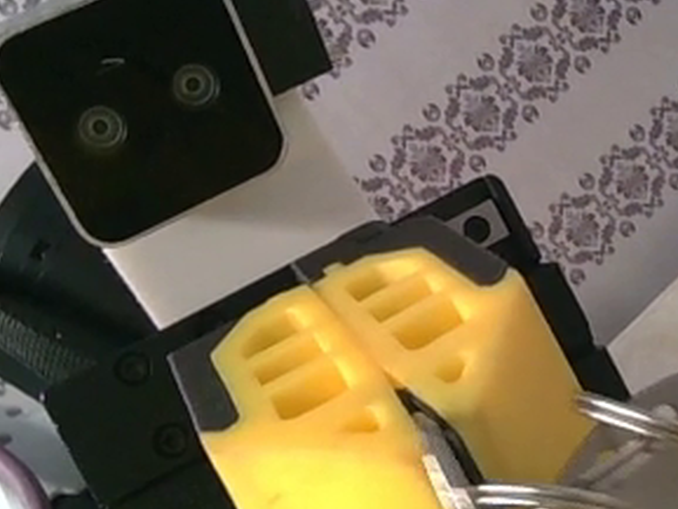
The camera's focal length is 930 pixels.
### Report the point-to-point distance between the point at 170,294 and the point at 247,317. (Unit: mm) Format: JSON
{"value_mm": 33}

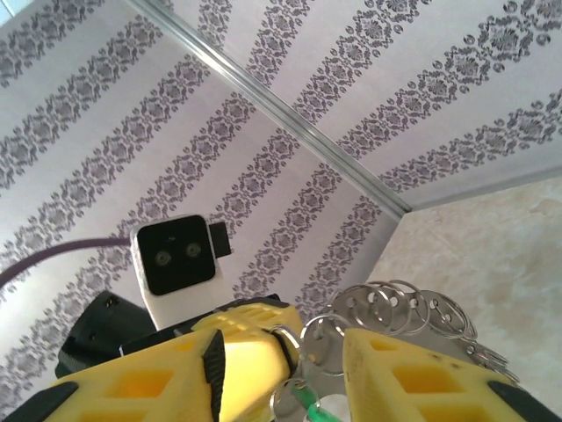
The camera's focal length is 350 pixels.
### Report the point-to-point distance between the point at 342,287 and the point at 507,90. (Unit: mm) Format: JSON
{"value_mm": 519}

